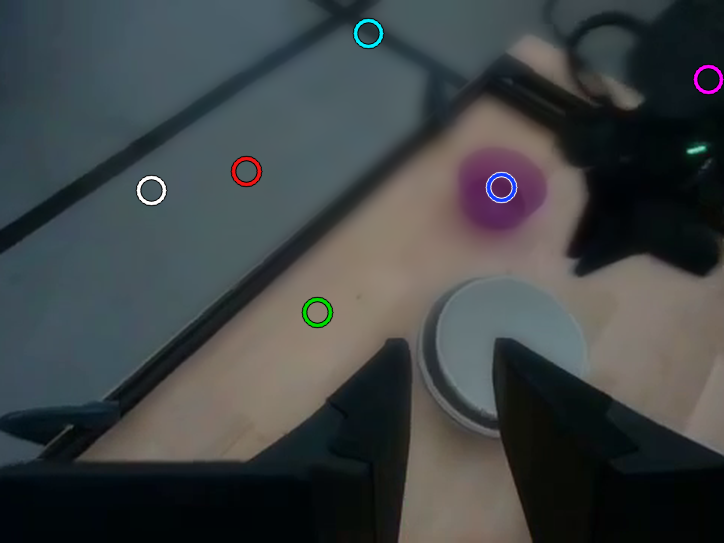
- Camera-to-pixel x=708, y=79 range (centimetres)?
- 26.5cm.
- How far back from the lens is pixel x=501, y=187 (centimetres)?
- 68.2cm.
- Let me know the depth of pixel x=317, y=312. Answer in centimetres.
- 57.4cm.
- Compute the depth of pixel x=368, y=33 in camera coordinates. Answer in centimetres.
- 205.5cm.
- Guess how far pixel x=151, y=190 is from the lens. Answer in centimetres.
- 160.7cm.
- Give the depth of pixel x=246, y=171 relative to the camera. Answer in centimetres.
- 166.3cm.
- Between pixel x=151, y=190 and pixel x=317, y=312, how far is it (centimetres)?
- 123.5cm.
